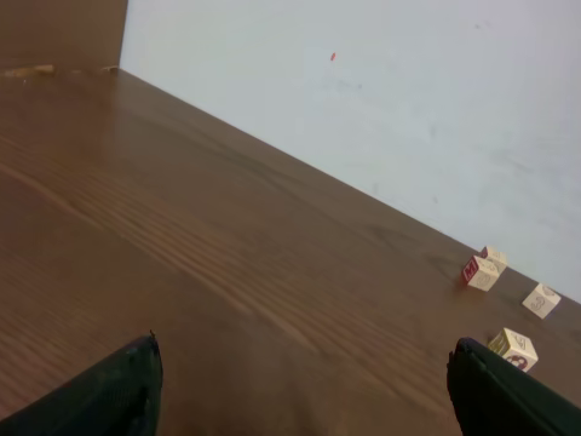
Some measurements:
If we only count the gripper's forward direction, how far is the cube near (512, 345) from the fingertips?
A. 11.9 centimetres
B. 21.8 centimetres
B. 21.8 centimetres
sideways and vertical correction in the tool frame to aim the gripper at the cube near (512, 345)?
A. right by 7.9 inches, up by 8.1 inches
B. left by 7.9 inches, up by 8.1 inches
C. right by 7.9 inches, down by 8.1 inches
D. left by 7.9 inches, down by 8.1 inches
C. right by 7.9 inches, down by 8.1 inches
